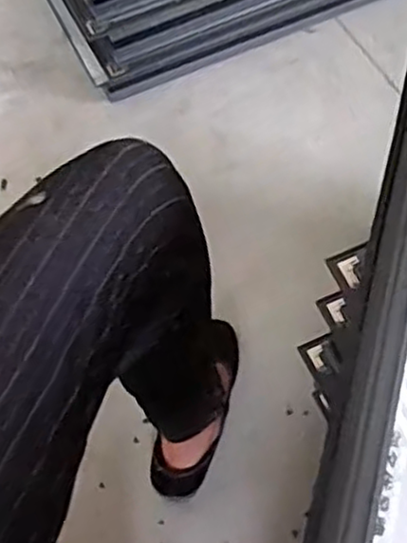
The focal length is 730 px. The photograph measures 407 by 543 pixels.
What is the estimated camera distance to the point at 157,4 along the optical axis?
3.642 ft

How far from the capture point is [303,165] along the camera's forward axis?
3.746ft

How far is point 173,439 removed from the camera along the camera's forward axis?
825 millimetres

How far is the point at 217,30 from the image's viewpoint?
47.18 inches

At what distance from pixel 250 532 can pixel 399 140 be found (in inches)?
21.16

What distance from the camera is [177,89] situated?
1240mm

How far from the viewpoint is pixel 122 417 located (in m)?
0.982

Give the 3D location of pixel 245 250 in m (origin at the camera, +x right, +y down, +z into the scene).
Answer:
(0.064, -0.029, 1.082)

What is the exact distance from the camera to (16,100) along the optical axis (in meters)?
1.227

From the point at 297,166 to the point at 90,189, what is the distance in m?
0.651

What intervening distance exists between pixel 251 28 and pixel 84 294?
0.834 m

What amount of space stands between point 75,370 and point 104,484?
0.476m

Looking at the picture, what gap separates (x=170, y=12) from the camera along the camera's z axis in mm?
1133

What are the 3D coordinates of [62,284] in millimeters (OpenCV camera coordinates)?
(-96, 10, 514)

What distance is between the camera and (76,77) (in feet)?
4.023

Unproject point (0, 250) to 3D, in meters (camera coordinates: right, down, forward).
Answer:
(-0.139, -0.013, 0.523)

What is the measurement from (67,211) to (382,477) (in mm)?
287
